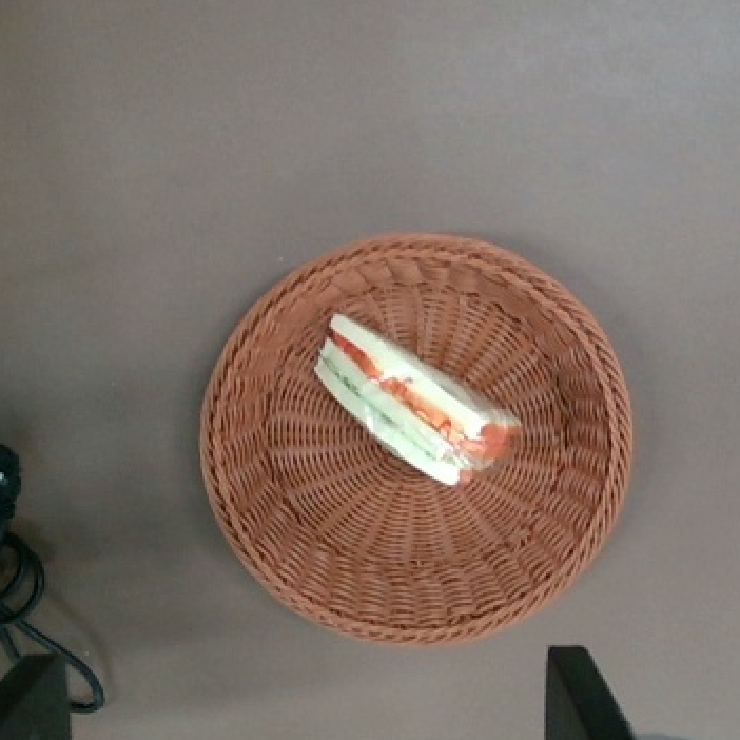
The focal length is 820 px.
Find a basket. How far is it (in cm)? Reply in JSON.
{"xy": [262, 500], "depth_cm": 59.4}
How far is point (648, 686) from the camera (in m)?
0.669
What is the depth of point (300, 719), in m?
0.673
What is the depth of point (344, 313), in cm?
57.8
